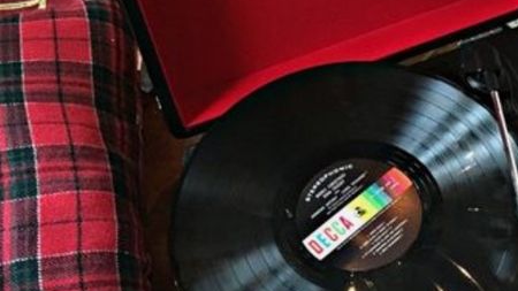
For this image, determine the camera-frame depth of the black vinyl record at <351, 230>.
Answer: 1.33m
